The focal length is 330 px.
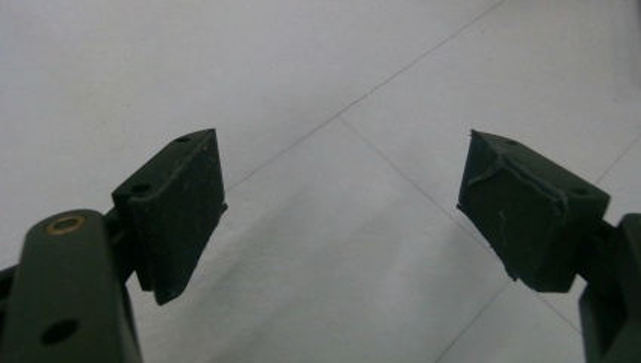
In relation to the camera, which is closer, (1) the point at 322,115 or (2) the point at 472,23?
(1) the point at 322,115

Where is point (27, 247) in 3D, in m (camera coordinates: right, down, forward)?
(-0.055, 0.012, 0.061)

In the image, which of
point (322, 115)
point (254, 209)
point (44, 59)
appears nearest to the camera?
point (254, 209)

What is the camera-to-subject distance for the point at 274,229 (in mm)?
123

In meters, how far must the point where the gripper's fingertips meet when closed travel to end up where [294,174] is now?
0.030

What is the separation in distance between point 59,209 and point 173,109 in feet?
0.201

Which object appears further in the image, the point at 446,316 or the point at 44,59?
the point at 44,59

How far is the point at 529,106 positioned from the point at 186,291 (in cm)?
16.1

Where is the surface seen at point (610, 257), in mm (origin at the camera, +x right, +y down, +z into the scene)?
(58, 15, 65)

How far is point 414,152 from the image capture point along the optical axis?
137mm

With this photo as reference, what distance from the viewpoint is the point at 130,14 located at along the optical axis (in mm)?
187

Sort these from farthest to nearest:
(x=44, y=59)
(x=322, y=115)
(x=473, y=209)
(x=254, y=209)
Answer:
1. (x=44, y=59)
2. (x=322, y=115)
3. (x=254, y=209)
4. (x=473, y=209)

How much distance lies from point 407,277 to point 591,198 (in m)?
0.061

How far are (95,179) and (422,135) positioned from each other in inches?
5.46

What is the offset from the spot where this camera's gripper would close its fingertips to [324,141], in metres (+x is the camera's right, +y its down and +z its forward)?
(-0.003, -0.013, 0.033)

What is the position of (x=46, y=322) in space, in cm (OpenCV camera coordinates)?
(-4.0, 2.1, 4.7)

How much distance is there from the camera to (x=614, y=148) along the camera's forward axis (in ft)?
0.441

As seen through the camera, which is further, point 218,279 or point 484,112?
point 484,112

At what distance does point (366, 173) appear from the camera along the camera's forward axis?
133mm

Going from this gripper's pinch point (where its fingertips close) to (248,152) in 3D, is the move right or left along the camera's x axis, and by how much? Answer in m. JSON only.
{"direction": "left", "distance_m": 0.035}

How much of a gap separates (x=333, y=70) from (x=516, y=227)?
112mm

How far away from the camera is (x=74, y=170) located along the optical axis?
13.8 centimetres

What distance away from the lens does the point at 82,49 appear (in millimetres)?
174

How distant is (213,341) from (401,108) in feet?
0.389

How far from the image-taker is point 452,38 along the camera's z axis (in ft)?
0.554

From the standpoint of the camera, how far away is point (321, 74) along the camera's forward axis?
0.524 feet

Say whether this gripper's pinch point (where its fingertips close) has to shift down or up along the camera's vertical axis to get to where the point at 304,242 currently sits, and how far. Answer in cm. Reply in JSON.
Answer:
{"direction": "down", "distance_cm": 2.7}
